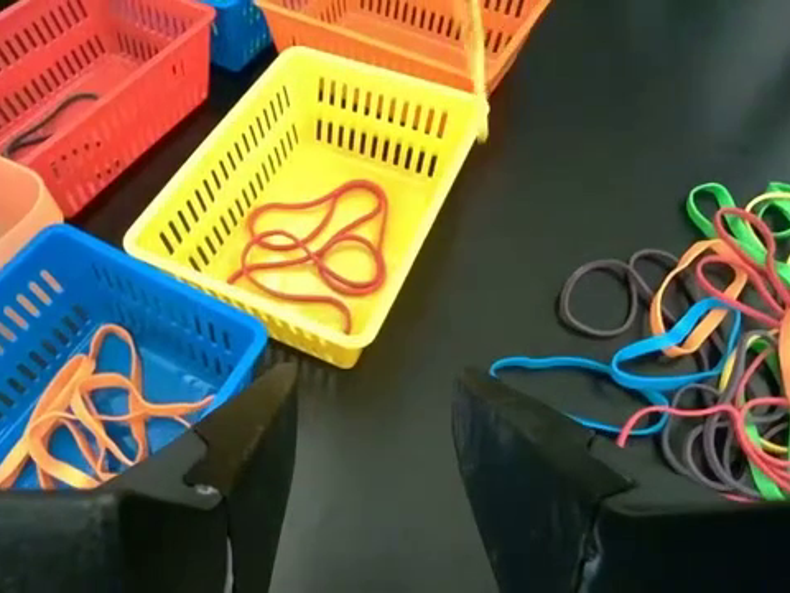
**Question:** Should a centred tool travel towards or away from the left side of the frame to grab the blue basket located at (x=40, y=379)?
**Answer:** Towards.

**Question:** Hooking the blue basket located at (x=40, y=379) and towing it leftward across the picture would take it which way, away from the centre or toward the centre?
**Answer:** Away from the centre.

